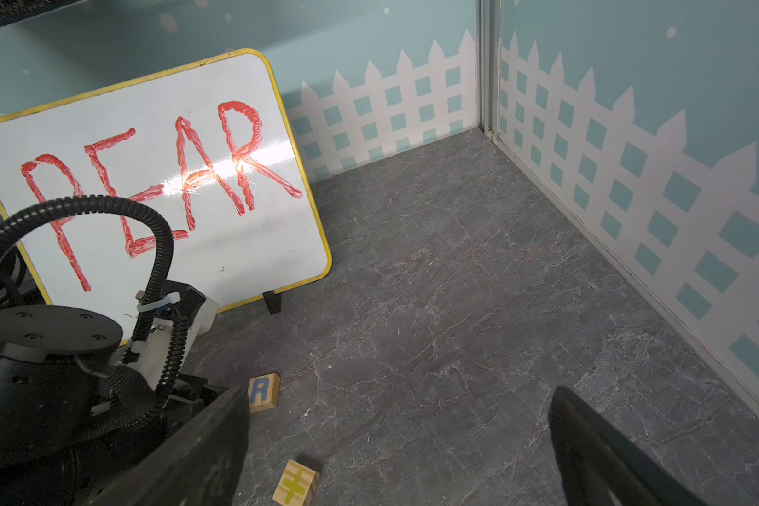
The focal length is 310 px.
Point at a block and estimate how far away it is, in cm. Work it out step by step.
Position in the image: (298, 485)
Endpoints: (279, 479), (313, 495)
Apparent size = √((313 − 279)² + (495 − 479)²) = 38 px
Real size ≈ 3.4 cm
Depth = focal length × real size / apparent size = 310 × 3.4 / 38 = 27.7 cm
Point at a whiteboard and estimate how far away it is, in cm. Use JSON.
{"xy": [117, 140], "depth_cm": 37.3}
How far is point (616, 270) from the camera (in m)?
0.366
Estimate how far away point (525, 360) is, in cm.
32.1
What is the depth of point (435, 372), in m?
0.331
